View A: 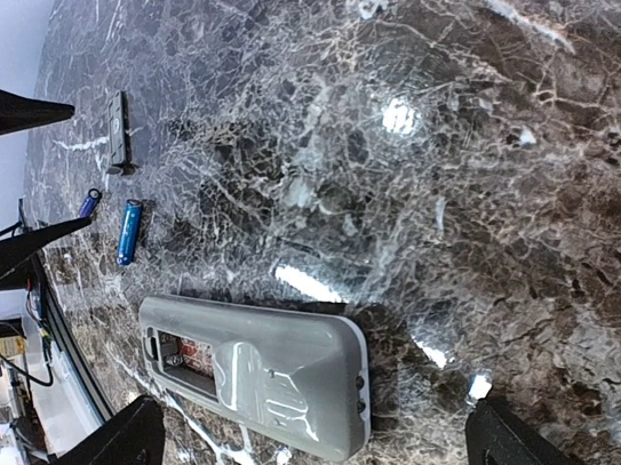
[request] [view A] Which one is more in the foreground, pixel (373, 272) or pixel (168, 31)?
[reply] pixel (373, 272)
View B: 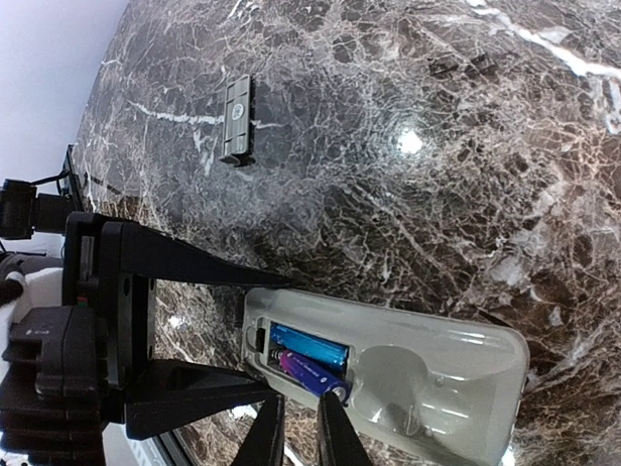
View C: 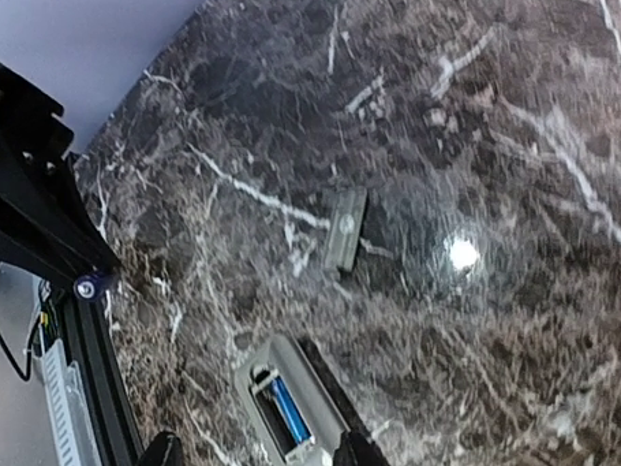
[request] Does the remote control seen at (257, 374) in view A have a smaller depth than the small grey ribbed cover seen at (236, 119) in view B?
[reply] yes
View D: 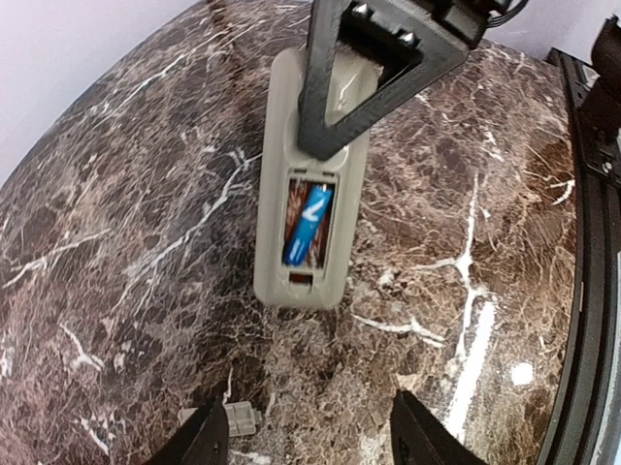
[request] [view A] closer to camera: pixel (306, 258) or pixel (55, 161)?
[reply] pixel (306, 258)
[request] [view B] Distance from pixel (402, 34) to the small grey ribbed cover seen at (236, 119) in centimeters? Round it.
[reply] 12
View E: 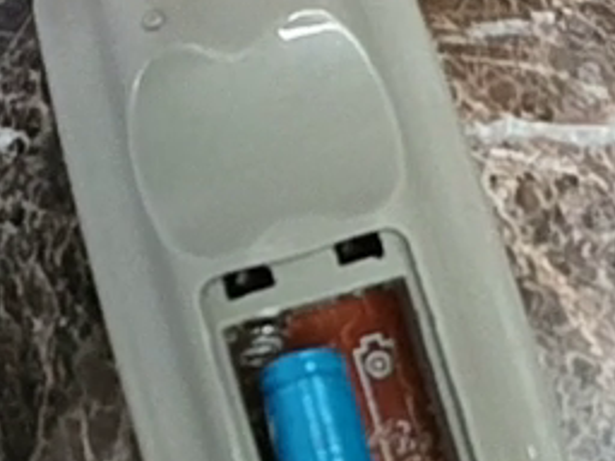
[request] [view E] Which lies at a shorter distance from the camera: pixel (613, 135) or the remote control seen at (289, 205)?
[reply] remote control seen at (289, 205)
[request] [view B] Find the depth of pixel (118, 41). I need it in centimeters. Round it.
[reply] 44
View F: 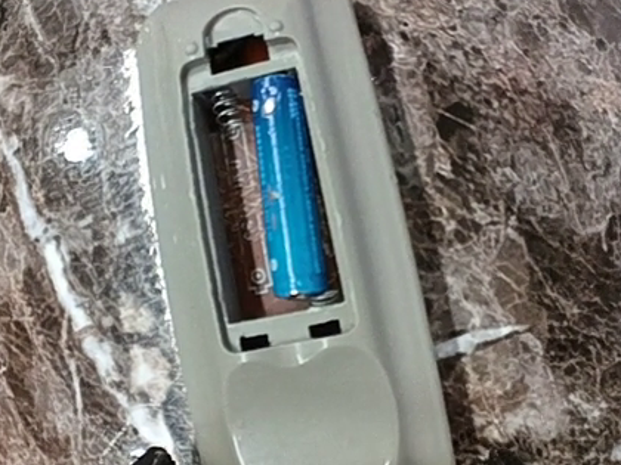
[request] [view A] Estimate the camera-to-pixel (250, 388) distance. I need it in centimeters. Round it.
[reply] 13
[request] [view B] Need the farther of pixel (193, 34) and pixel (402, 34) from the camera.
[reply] pixel (193, 34)
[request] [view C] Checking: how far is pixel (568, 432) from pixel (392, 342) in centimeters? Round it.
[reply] 11
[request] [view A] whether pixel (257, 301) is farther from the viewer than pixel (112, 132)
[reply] no
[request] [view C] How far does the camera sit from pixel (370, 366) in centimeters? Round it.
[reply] 26
